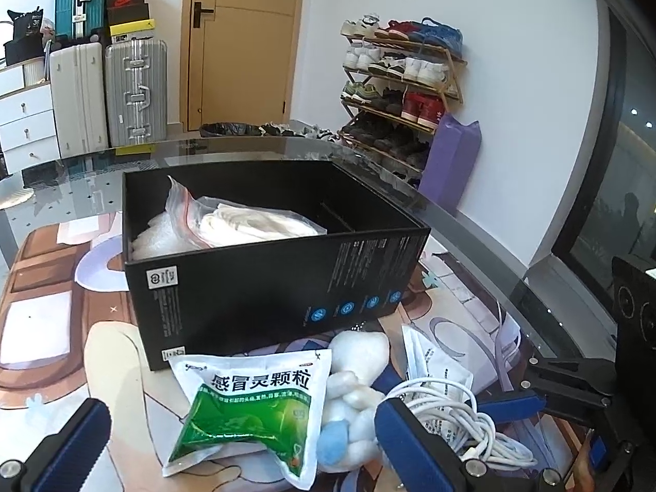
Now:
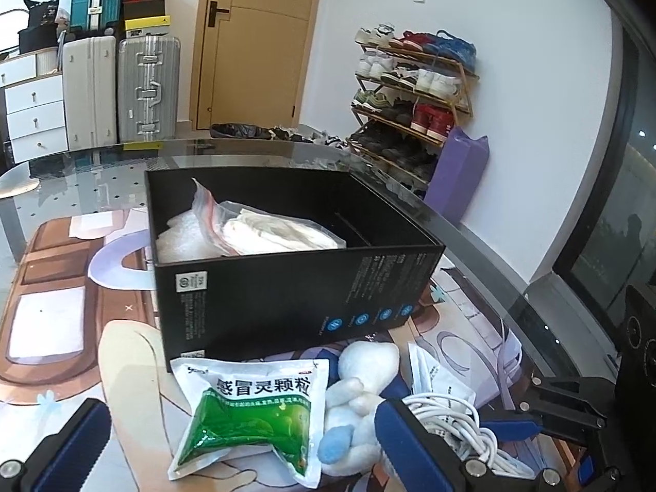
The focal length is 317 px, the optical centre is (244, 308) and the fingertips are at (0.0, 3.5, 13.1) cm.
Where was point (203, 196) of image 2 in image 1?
[178, 193]
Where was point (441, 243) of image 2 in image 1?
[425, 226]
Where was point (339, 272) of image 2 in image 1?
[318, 260]
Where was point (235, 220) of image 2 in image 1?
[211, 215]
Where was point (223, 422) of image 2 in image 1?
[212, 418]
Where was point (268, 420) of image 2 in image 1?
[259, 416]
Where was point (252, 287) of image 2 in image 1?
[228, 280]
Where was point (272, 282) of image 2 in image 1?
[246, 274]
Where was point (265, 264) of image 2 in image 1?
[236, 255]
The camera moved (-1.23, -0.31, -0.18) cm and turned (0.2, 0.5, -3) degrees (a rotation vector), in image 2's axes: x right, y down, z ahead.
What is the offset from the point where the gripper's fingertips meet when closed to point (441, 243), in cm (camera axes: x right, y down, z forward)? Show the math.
In image 1: (425, 226)
Lens distortion: too large to triangulate
Depth by eye ≈ 17.1 cm
Right of the camera ≈ 12.6 cm
Down from the camera ≈ -4.1 cm
Offset = (right, down, depth) - fingertips = (12.6, -4.1, 17.1) - (0.0, 3.5, 13.1) = (12.6, -7.6, 4.0) cm
Between the fingers? no
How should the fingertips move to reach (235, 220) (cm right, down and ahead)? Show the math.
In image 1: (211, 215)
Lens distortion: small
With the camera's turn undone = (211, 215) rotated by (-0.2, -0.5, 3) degrees = (213, 214)
Parallax in x = 213 - 235 = -22 px
Pixels from centre = 213 - 244 = -31 px
Depth = (focal length · move right - pixels from centre · move ahead) / parallax = (317 · (-1.23) - (-31) · (-0.18)) / (-22) = (-389.91 - 5.58) / (-22) = -395.49 / (-22) = 18.0 cm
Right of the camera = (x - centre x) · depth / focal length = (235 - 244) · 18.0 / 317 = -0.5 cm
Down from the camera = (y - centre y) · depth / focal length = (220 - 308) · 18.0 / 317 = -5.0 cm
Offset = (right, down, depth) - fingertips = (-0.5, -5.0, 18.0) - (0.0, 3.5, 13.1) = (-0.5, -8.5, 4.9) cm
Between the fingers? no
